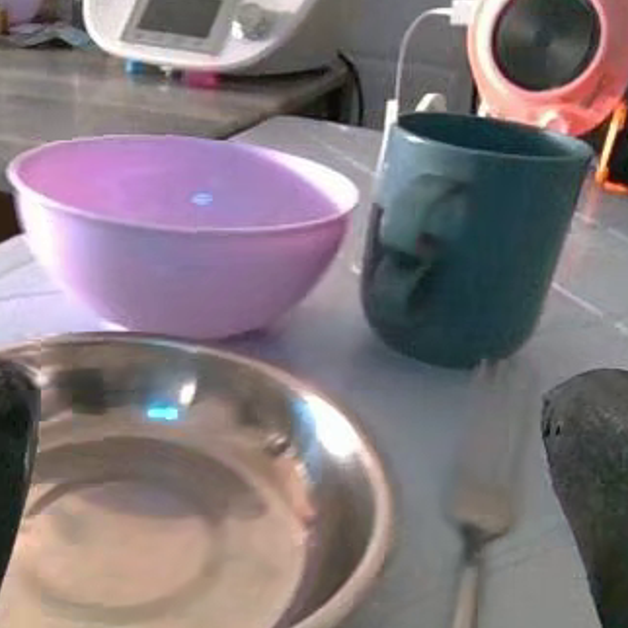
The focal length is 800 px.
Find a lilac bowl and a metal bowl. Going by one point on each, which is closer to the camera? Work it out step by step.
Lilac bowl: at (182, 236), depth ~ 27.3 cm
Metal bowl: at (209, 523), depth ~ 23.0 cm
Comparison: 23.0 < 27.3
Answer: metal bowl
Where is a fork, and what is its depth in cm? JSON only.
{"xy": [482, 506], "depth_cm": 25.1}
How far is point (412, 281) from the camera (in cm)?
30.4
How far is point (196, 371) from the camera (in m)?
0.261
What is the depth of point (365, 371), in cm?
32.2
